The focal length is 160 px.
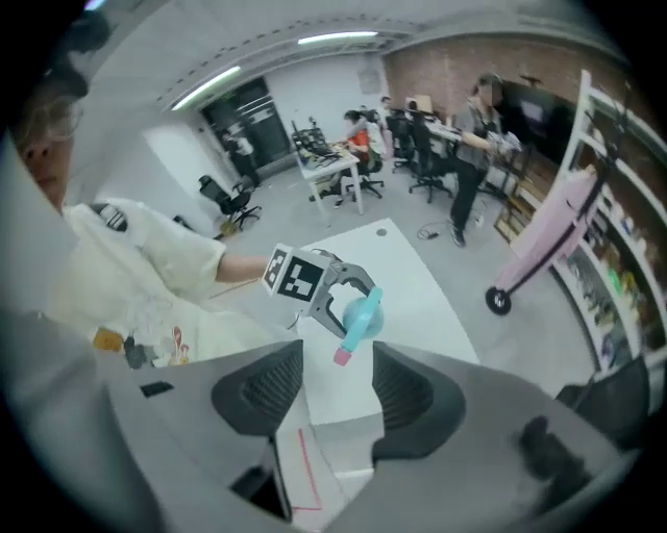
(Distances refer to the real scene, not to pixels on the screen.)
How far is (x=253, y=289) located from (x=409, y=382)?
207.7 cm

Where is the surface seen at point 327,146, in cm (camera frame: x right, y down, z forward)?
(-9.4, -125.2, 137.8)

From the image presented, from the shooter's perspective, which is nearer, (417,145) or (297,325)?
(297,325)

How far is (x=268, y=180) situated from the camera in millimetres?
4197

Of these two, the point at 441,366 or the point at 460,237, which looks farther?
the point at 460,237

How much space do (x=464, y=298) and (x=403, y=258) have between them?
1.10 m

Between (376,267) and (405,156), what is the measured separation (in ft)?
9.42

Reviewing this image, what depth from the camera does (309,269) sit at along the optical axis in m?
0.20

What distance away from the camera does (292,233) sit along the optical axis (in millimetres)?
2287

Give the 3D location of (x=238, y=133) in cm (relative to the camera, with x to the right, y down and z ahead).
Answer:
(-273.7, -372.4, 312.7)

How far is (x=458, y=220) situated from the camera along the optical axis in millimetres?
1509

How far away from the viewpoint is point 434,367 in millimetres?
62

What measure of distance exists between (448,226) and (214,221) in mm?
4114

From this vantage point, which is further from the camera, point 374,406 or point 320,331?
point 320,331

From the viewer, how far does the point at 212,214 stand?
263.3 centimetres

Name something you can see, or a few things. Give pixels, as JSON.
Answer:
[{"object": "bottle", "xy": [361, 311]}]

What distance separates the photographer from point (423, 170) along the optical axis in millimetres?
1787

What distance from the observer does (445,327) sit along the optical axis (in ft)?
1.58
